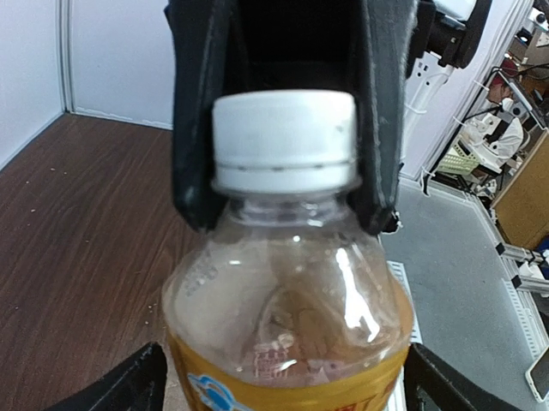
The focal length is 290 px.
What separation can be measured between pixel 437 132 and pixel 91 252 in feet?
2.58

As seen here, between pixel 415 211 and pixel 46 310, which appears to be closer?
pixel 46 310

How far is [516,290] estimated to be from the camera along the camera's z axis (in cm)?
54.7

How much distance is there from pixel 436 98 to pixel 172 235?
0.65 meters

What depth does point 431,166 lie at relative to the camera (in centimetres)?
71.8

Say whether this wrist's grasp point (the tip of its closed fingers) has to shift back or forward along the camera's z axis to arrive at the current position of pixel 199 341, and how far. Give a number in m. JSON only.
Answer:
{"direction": "back", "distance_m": 0.044}

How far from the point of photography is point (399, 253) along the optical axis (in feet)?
1.73

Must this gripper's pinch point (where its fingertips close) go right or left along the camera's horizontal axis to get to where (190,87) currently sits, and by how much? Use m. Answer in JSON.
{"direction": "left", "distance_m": 0.020}

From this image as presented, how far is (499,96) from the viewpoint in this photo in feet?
1.85

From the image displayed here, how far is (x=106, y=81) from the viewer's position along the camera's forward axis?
58.4 cm

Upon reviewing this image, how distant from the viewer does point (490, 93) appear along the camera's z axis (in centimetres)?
55.1

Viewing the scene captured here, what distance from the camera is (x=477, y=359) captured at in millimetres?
387

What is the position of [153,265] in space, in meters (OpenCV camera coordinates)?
(-0.180, 0.072, 0.375)

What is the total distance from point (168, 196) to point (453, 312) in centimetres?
55.8

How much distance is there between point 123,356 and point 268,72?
333 millimetres

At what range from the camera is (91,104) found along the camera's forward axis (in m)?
0.62

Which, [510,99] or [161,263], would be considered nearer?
[161,263]

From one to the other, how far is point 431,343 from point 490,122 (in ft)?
3.53

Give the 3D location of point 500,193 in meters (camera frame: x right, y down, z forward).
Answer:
(2.313, -0.217, 2.454)

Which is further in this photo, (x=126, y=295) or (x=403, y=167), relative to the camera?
(x=403, y=167)

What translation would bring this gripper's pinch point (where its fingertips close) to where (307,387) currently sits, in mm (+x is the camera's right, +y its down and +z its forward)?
(3, -23, -49)

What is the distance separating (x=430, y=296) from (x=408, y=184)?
14.32 inches

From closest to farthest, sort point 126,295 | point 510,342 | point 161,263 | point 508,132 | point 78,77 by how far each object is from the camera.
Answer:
point 126,295
point 161,263
point 510,342
point 78,77
point 508,132

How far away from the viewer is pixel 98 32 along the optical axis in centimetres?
49.7

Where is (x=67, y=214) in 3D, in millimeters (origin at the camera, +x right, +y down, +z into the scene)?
(-350, 0, 383)

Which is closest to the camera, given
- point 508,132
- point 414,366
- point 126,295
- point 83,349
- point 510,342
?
point 414,366

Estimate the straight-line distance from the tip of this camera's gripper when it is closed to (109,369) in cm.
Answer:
28.7
